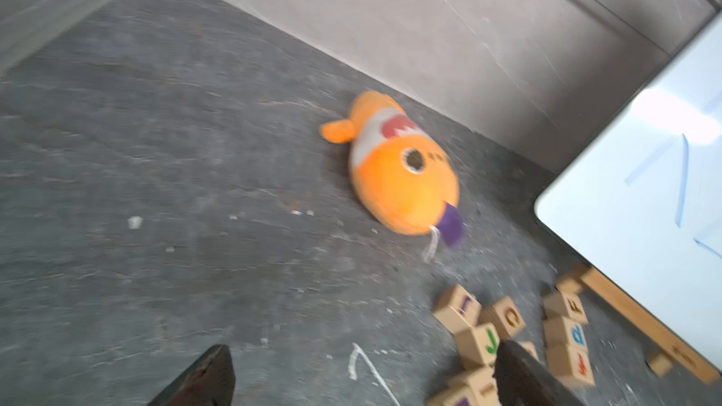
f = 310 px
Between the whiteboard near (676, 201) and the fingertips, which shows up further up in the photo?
The whiteboard near (676, 201).
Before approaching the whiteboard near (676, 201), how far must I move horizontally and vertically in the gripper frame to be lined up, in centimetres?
Right 35.0cm, down 7.7cm.
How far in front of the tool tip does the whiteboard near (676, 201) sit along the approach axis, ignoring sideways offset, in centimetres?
Approx. 23.7cm.
